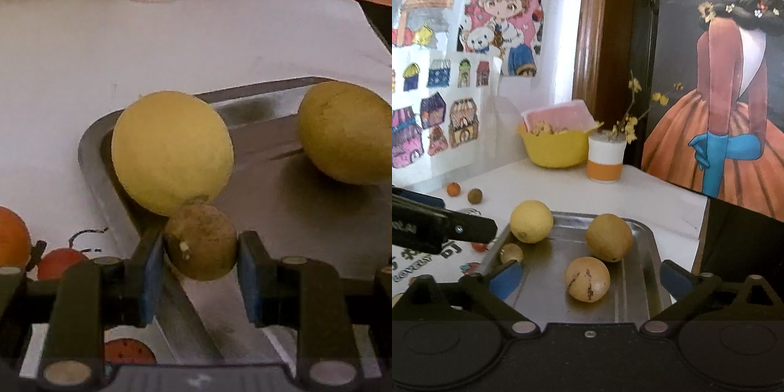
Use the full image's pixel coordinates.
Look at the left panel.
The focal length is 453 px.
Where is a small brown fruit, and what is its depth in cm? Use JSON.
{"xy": [201, 240], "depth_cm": 13.8}
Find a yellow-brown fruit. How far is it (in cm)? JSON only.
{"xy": [352, 133], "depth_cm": 22.3}
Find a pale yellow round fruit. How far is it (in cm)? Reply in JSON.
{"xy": [172, 152], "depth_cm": 18.8}
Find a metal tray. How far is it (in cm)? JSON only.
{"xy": [261, 100], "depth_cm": 28.7}
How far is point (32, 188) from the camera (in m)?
0.215
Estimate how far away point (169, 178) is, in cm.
18.6
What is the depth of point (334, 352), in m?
0.064
